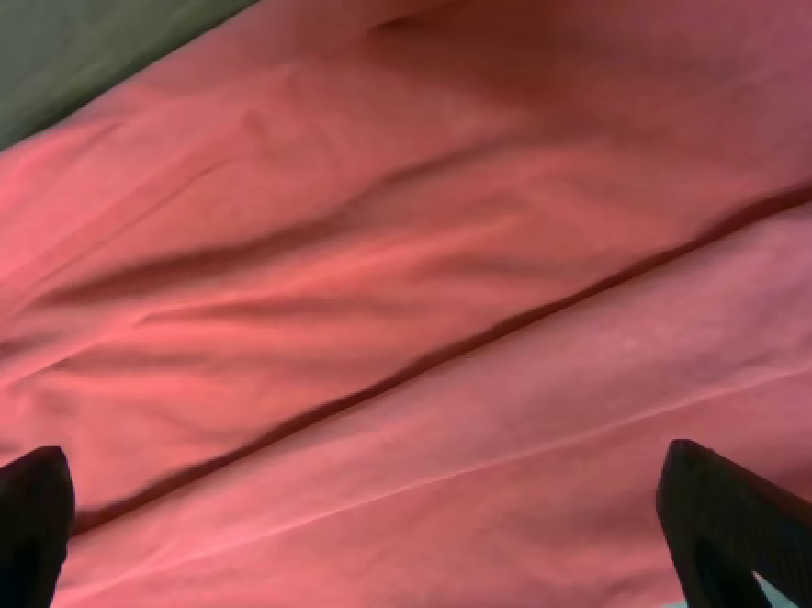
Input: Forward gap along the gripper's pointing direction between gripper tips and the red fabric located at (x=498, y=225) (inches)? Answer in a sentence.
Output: In the gripper's forward direction, the gap from the tips to the red fabric located at (x=498, y=225) measures 4.9 in.
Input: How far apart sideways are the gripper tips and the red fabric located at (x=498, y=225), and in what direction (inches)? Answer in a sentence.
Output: To be in line with the red fabric located at (x=498, y=225), the fingertips should slide 1.9 in right.
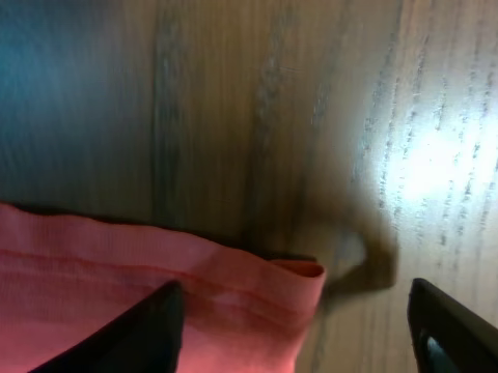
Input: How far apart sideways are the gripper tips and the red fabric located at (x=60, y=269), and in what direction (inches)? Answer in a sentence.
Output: To be in line with the red fabric located at (x=60, y=269), the fingertips should slide 2.5 in left.
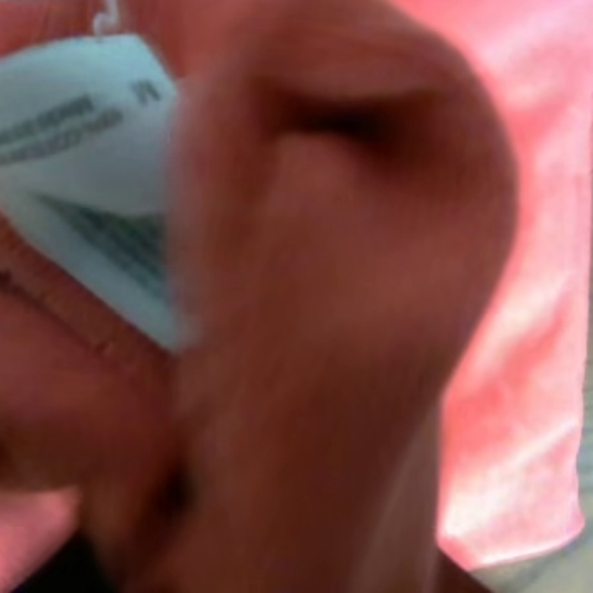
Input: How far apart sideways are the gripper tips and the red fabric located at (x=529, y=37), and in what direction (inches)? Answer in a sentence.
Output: To be in line with the red fabric located at (x=529, y=37), the fingertips should slide 3.6 in right.
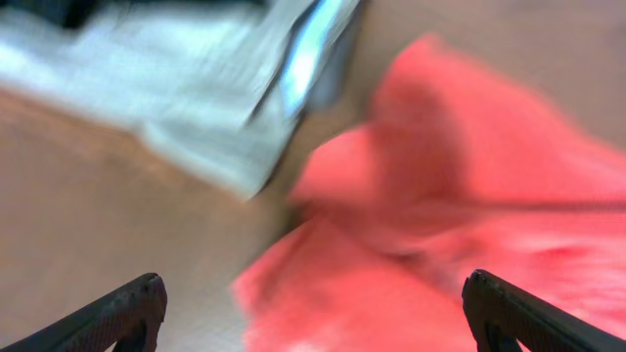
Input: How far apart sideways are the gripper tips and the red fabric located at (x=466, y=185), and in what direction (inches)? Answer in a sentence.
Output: To be in line with the red fabric located at (x=466, y=185), the fingertips should slide 4.4 in right.
